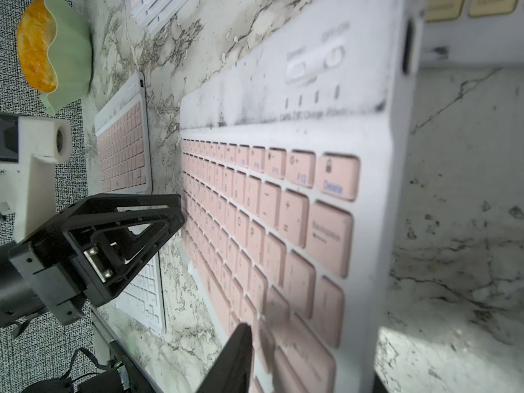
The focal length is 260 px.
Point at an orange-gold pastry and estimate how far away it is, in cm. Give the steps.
Location: (37, 26)
Edge pixels: (17, 45), (49, 45)
Size in pixels = 49 - 17 = 32 px
Real size: about 5.6 cm
Depth = focal length * real size / size in pixels = 260 * 5.6 / 32 = 45.5 cm
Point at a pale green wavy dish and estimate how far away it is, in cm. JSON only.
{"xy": [70, 48], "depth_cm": 45.8}
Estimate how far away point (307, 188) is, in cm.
7.1
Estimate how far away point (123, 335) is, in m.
0.47
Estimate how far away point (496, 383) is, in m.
0.10
